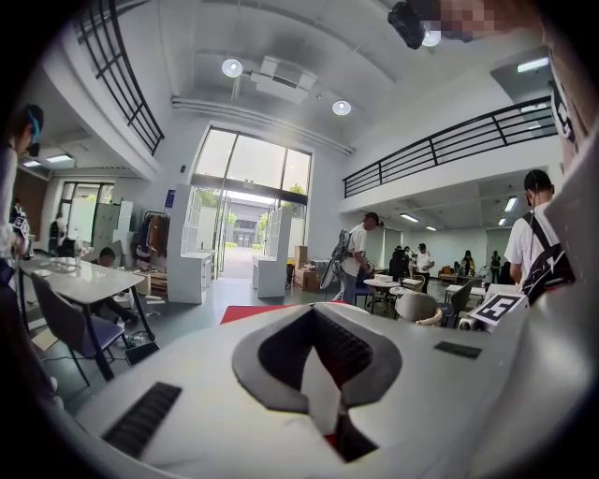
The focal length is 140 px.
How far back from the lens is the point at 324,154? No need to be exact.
The point at 324,154 sits about 4.6 metres away.
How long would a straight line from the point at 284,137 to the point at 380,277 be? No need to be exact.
4.7 metres
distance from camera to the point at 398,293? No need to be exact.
I'd estimate 1.8 metres.
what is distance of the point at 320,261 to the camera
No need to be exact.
Approximately 3.9 metres.
